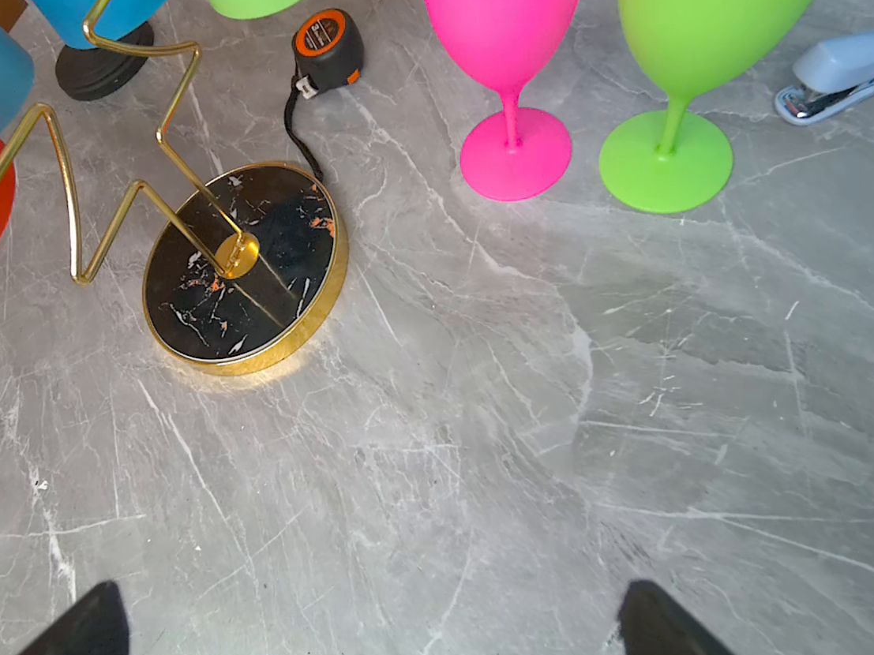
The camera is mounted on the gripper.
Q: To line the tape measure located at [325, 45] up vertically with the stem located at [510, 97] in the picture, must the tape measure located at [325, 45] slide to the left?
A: No
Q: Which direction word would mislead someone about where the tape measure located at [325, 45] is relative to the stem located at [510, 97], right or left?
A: Right
